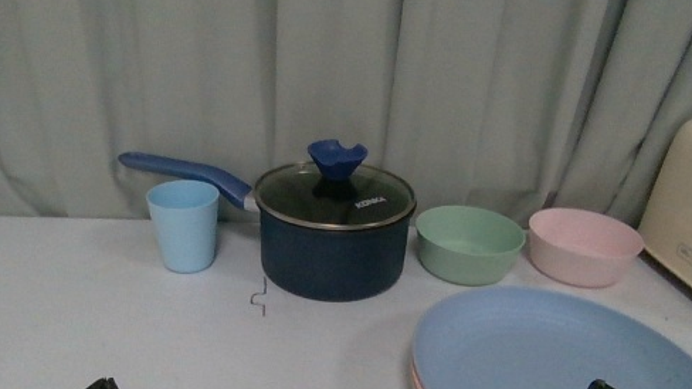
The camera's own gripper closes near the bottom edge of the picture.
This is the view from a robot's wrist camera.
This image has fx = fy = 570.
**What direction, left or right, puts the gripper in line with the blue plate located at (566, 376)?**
Right.

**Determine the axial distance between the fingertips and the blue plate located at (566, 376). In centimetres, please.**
28.7 centimetres.

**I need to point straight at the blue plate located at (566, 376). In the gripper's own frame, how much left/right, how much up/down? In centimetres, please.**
Right by 22.6 centimetres, down by 25.0 centimetres.

